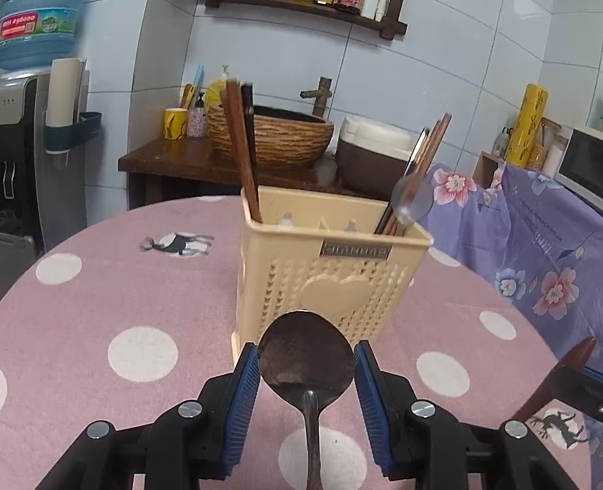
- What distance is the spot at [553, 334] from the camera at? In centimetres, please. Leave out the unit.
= 63.1
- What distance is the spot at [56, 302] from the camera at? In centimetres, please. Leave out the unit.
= 28.2
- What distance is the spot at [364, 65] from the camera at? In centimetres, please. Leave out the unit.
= 107.1
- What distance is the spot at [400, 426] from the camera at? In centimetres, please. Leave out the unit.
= 7.1
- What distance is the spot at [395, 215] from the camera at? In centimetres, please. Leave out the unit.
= 27.1
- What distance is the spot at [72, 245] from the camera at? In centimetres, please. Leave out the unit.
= 37.8
